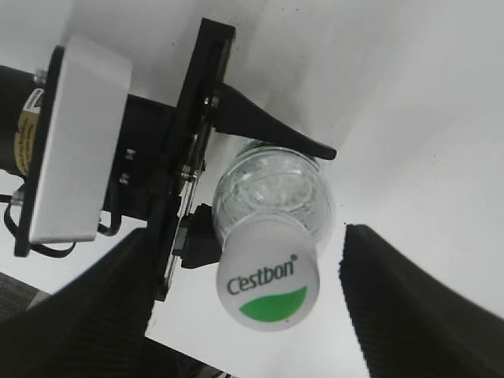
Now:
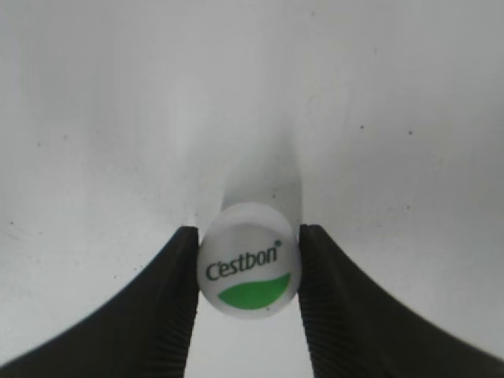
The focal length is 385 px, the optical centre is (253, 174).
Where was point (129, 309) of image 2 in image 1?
on the gripper
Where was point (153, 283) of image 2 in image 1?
on the gripper
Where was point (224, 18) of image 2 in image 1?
out of view
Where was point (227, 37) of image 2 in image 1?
out of view
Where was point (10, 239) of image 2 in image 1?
[405, 228]
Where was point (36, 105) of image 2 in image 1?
[453, 173]
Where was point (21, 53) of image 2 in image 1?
[459, 149]
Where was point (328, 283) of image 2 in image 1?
on the gripper
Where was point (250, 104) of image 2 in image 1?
out of view
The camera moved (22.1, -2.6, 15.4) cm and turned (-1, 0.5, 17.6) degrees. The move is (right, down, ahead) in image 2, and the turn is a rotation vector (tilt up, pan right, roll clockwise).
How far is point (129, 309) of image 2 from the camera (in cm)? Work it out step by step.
Same point in image 1: it moves with the camera, so can't triangulate
Depth ≈ 7.6 cm
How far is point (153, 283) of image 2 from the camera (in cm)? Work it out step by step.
Same point in image 1: it moves with the camera, so can't triangulate
Depth ≈ 8.5 cm
